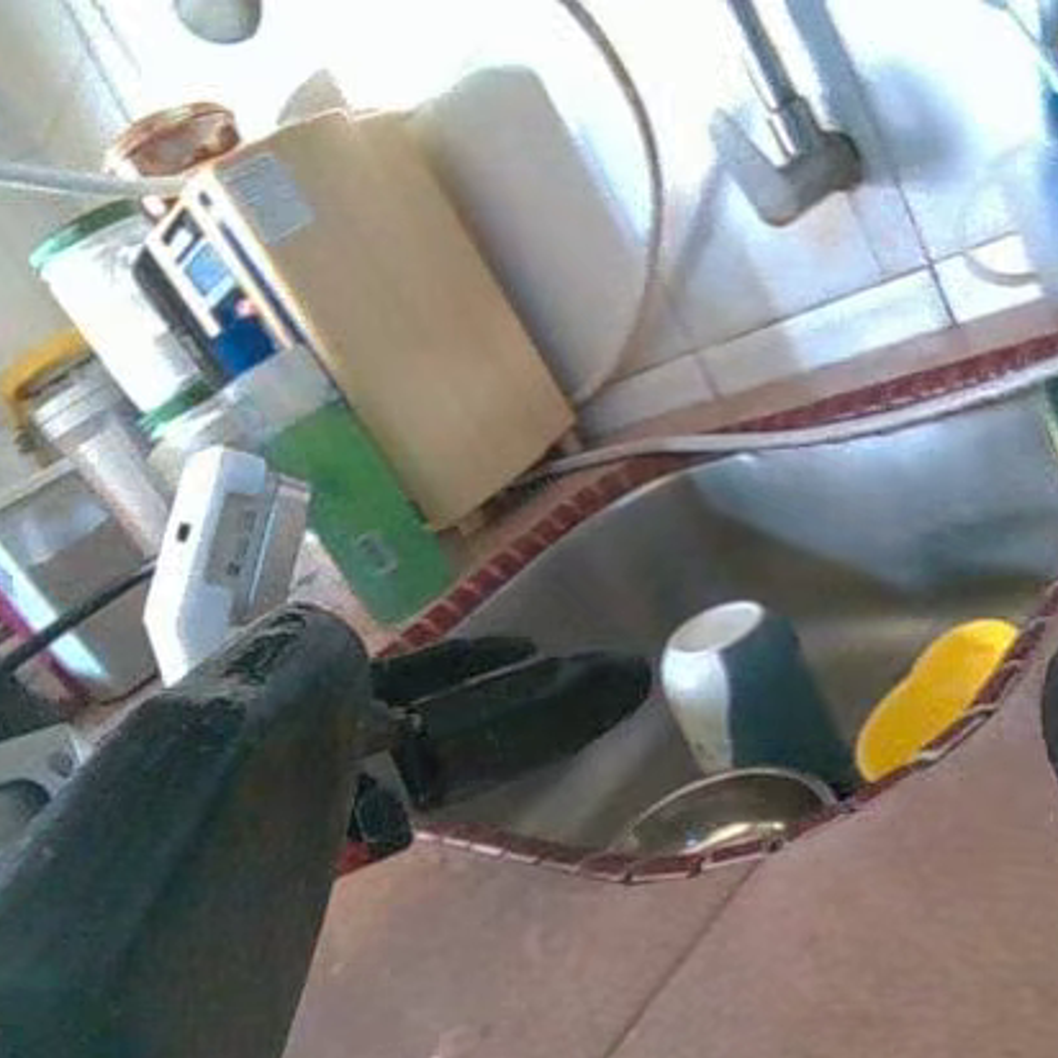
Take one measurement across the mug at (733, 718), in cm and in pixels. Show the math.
Physical span: about 7.3 cm
Endpoints: (687, 739), (813, 682)
Span in the image = sqrt((813 - 687)^2 + (739 - 682)^2) = 138 px
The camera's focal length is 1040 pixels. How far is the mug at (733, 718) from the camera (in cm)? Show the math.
Depth = focal length * physical span / span in the image = 1040 * 7.3 / 138 = 55.0 cm
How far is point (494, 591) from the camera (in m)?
0.646
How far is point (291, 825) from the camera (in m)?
0.080
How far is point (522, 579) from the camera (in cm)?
65.6
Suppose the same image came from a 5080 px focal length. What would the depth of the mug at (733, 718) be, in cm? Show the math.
Depth = focal length * physical span / span in the image = 5080 * 7.3 / 138 = 268.7 cm
